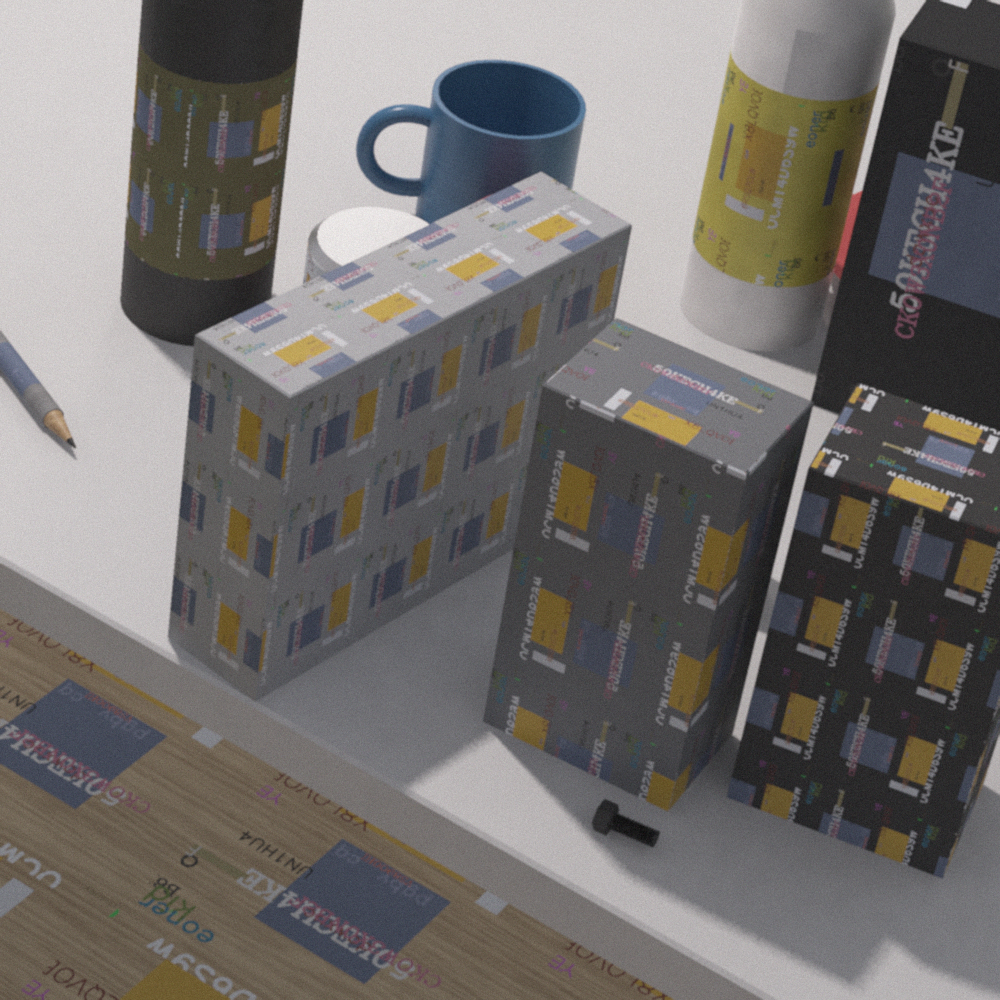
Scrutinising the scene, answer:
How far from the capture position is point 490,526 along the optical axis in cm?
137.0

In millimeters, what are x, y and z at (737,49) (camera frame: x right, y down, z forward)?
(117, -223, 1485)

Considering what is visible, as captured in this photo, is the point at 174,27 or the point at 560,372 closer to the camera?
the point at 560,372

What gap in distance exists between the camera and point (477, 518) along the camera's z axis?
53.44 inches

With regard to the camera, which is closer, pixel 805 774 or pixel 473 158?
pixel 805 774

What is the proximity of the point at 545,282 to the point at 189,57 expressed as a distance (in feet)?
0.728

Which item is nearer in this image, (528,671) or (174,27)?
(528,671)

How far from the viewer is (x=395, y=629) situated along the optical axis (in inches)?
52.82

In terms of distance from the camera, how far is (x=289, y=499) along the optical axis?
1.229 meters

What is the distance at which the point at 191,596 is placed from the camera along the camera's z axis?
129.1 centimetres

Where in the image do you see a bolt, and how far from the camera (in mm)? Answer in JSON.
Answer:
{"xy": [622, 824], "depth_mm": 1249}

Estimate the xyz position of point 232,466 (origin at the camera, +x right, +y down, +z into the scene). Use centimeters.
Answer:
(-11.0, -1.4, 123.5)

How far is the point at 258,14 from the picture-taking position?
1387mm

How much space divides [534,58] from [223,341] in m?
0.608

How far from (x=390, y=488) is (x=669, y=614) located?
14.4cm

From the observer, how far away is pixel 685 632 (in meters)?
1.216

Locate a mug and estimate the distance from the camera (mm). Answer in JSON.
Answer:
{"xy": [477, 153], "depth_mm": 1556}

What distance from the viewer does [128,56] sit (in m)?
1.713

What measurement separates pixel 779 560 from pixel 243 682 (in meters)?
0.280
